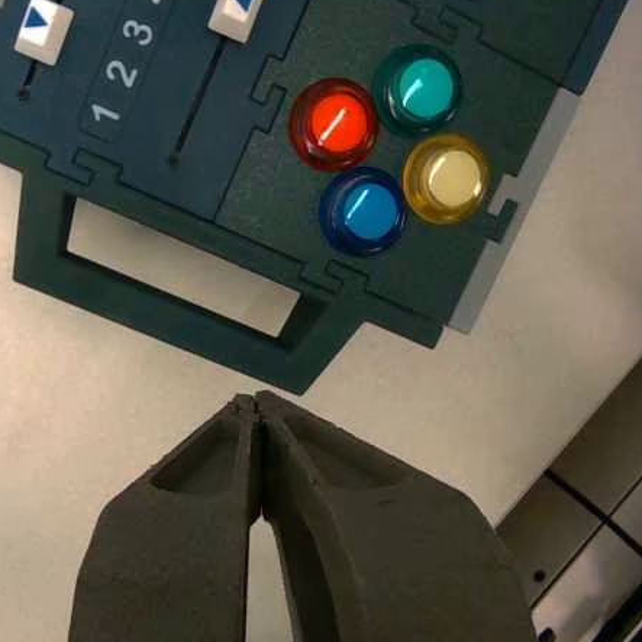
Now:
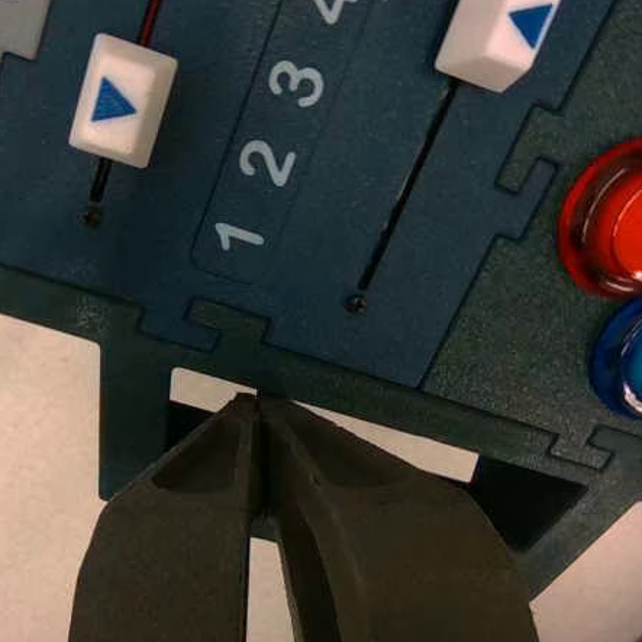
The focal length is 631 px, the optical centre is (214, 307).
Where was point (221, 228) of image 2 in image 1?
[95, 108]
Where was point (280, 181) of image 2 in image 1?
[128, 84]
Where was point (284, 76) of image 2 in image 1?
[131, 27]
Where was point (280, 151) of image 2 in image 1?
[129, 67]
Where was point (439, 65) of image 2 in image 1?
[210, 26]
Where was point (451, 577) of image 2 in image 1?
on the gripper
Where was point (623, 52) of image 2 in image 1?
[314, 32]
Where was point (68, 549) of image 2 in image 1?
out of view
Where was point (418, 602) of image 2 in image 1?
on the gripper
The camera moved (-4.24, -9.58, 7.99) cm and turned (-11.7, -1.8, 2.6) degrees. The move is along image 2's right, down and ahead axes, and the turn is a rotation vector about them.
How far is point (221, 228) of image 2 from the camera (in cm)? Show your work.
Match in image 1: (95, 108)
Lens distortion: small
With the camera's turn undone = (95, 108) rotated by (11.7, 1.8, -2.6) degrees = (93, -38)
Parallax in y = -38 − 228 = -266 px
Pixels from centre = -38 − 307 = -345 px
Depth = (focal length × move down − pixels from centre × move ahead) ÷ parallax = (631 × (-9.58) − (-345) × 7.99) ÷ (-266) = (-6044.98 − (-2756.55)) ÷ (-266) = -3288.43 ÷ (-266) = 12.4 cm
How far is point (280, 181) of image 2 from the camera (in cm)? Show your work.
Match in image 1: (128, 84)
Lens distortion: small
With the camera's turn undone = (128, 84) rotated by (11.7, 1.8, -2.6) degrees = (126, -69)
Parallax in y = -69 − 181 = -250 px
Pixels from centre = -69 − 307 = -376 px
Depth = (focal length × move down − pixels from centre × move ahead) ÷ parallax = (631 × (-9.58) − (-376) × 7.99) ÷ (-250) = (-6044.98 − (-3004.24)) ÷ (-250) = -3040.74 ÷ (-250) = 12.2 cm
